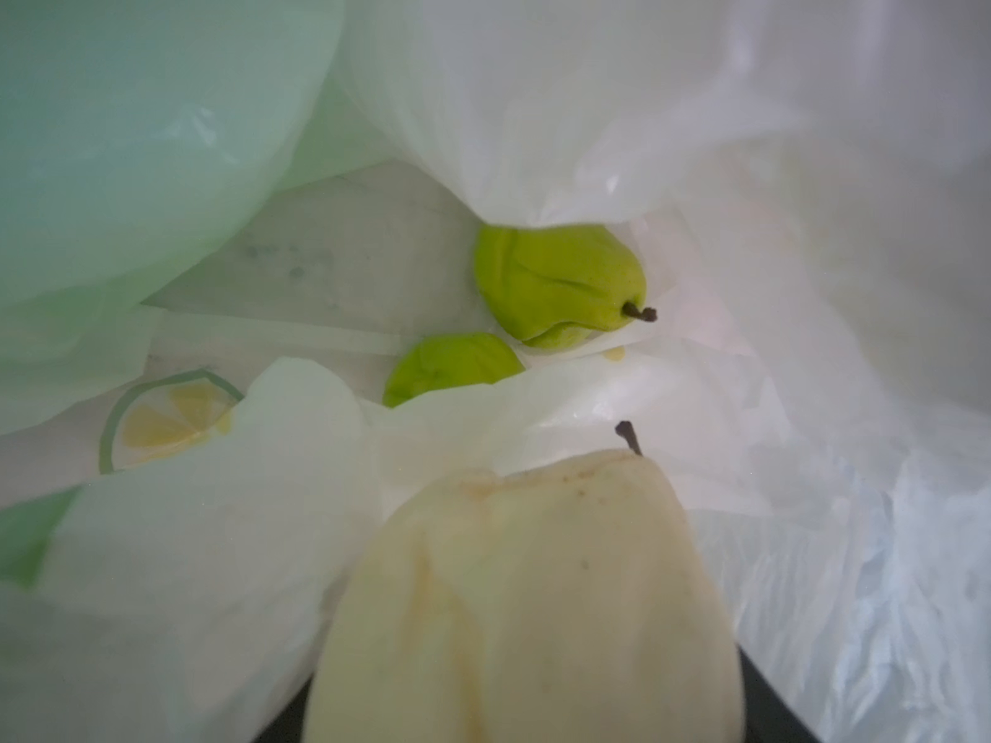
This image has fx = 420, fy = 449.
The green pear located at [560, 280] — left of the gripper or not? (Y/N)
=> N.
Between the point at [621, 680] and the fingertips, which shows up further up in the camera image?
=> In the camera image, the fingertips appear further up.
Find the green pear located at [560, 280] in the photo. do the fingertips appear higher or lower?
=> The fingertips are lower in the photo.
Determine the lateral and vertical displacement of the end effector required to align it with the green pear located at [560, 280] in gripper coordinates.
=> The sideways and vertical offset from the gripper's axis to the green pear located at [560, 280] is 12 mm right and 34 mm up.
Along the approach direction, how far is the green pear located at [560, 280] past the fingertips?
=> Only counting the approach direction, the green pear located at [560, 280] is forward of the fingertip plane by 119 mm.
